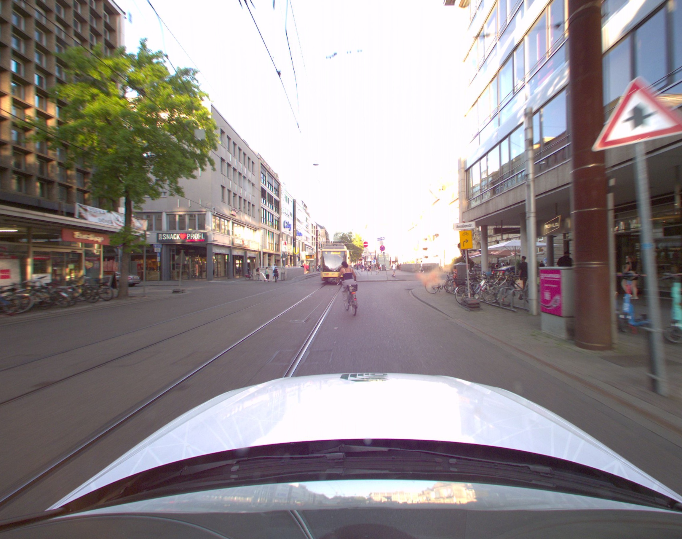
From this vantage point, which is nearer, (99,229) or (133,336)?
(133,336)

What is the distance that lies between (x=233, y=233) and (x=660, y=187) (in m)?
37.6

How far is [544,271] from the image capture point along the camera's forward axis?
596cm

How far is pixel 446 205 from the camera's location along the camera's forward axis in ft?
234

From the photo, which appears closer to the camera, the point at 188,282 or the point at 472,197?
the point at 472,197

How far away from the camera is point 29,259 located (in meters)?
14.8

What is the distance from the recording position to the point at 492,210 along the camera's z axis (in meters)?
13.7

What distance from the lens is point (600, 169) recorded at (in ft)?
15.3

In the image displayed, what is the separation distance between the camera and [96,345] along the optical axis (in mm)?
6271

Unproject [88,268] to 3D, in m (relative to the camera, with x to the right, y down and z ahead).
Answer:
(-14.63, -0.08, 17.88)

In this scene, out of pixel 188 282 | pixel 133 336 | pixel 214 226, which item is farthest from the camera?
pixel 214 226

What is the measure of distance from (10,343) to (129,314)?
3679 millimetres

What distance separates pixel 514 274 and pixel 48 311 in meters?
15.6

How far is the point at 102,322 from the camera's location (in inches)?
343

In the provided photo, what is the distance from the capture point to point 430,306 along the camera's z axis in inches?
426

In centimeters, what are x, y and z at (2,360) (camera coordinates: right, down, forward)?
(-577, 154, 539)

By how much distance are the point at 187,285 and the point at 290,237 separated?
4088 centimetres

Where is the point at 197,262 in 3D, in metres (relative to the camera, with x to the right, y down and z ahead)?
(-17.21, -0.83, 36.14)

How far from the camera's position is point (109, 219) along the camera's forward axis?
16739 mm

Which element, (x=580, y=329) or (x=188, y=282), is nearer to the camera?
(x=580, y=329)

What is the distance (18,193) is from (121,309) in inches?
331

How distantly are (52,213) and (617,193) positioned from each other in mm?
24727

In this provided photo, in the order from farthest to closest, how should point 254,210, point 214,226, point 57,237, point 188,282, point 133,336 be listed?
point 254,210
point 214,226
point 188,282
point 57,237
point 133,336
